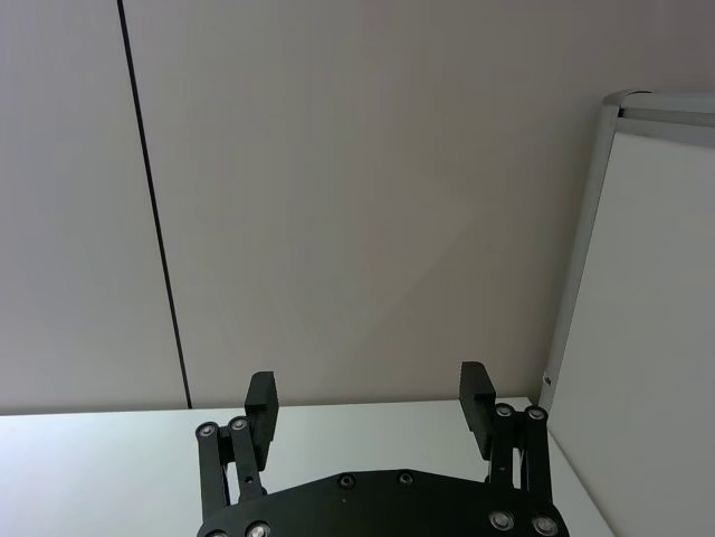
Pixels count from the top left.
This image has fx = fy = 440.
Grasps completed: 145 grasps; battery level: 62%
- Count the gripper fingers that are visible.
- There are two gripper fingers visible.
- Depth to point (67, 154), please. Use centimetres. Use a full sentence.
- The distance from the camera to point (67, 154) comes out to 41.7 cm.
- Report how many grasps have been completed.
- 145 grasps have been completed.
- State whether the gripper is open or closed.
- Open
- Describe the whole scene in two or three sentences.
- A black gripper reaches in from the bottom of the view over a bare white surface. Behind it is a plain, pale wall or panel with a thin dark line running down its left part. On the right stands a white panel with a grey frame.
